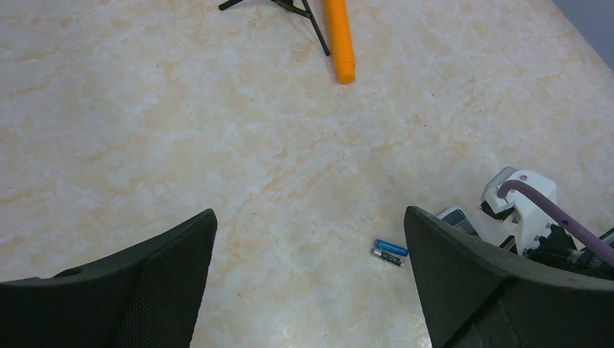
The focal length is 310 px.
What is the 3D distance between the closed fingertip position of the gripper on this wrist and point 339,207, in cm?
27.0

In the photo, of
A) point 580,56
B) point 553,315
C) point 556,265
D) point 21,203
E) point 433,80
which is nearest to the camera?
point 553,315

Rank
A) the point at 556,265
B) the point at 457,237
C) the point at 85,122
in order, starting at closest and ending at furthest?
the point at 457,237 < the point at 556,265 < the point at 85,122

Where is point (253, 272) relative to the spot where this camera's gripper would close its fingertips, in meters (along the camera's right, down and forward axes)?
(-0.070, 0.098, 0.224)

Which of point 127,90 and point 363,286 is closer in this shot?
point 363,286

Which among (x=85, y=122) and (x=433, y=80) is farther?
(x=433, y=80)

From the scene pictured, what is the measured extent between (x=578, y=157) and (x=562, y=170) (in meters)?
0.043

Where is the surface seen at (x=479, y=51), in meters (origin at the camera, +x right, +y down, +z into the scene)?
(0.297, -0.216, 0.549)

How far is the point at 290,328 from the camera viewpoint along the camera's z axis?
359 millimetres

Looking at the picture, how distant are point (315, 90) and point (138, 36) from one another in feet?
0.894

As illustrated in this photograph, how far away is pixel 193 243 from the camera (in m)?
0.117

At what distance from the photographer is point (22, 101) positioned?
0.400m

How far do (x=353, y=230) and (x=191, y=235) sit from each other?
314 mm

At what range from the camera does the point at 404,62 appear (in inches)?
20.27

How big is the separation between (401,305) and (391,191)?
14.6cm

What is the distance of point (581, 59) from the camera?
58.3 centimetres

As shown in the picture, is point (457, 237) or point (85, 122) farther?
point (85, 122)

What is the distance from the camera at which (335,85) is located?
0.479 m

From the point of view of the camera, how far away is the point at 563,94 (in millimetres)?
545

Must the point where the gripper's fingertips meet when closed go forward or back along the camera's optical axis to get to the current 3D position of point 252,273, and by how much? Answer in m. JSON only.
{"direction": "forward", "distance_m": 0.223}

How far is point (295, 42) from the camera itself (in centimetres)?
49.5

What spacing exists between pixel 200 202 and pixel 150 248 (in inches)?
12.23

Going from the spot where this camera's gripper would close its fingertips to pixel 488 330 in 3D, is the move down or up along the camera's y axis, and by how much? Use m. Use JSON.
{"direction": "down", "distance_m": 0.021}

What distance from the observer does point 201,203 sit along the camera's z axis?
390 millimetres

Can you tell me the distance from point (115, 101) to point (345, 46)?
1.091ft

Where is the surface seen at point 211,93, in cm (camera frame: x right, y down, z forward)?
(-14.3, -11.5, 44.3)

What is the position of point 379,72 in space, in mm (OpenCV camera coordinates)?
(108, -163, 500)
